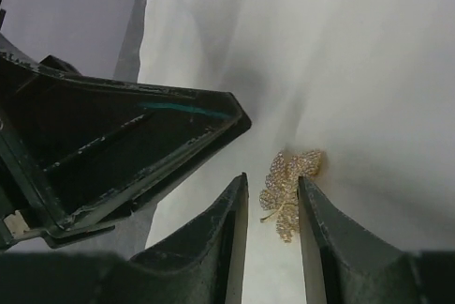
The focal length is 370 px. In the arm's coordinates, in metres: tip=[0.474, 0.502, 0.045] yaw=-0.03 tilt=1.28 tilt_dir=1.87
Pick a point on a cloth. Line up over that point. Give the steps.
Cloth: pixel (402, 41)
Going straight down, the gripper lands at: (306, 189)
Offset right in the image: about 0.053 m
Offset up in the image: about 0.049 m
Image right, in the arm's axes = (cos(yaw), sin(yaw)) = (cos(-0.03), sin(-0.03)) = (1.000, -0.030)
Image up, in the arm's axes = (-sin(yaw), cos(yaw)) = (0.030, 1.000)
Move = offset right * image right + offset up * image up = 0.053 * (1.000, -0.030) + 0.049 * (0.030, 1.000) = (0.054, 0.047) m
Target = tip + move = (0.474, 0.502) + (0.054, 0.047) = (0.528, 0.549) m
Distance to move = sqrt(0.054^2 + 0.047^2) = 0.072 m
Lined up before moving (within 0.02 m)? 0.072 >= 0.02, so no
